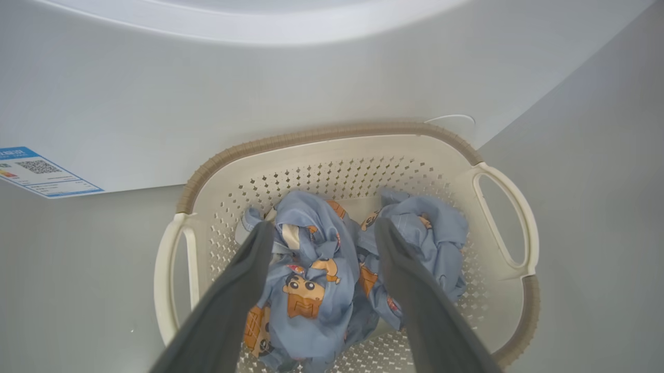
Pixel <363, 101> lies at roughly 23.1 centimetres from the camera.
Pixel <107, 80> has a depth from the camera of 16.1 centimetres.
In terms of distance to the camera, between pixel <578, 247> and pixel <228, 52> the larger belongs to pixel <578, 247>.
The estimated depth of pixel <342, 212> from the camera is 31.3 centimetres.
The direct distance between pixel <363, 101> and pixel <578, 247> works out to 42.0 centimetres.
The camera's distance to pixel <418, 157> comes out to 29.1 centimetres.
The image puts pixel <239, 72> at a depth of 17.7 centimetres.
The real-world distance between pixel <107, 80> and pixel <228, 52> is approximately 8.1 centimetres.
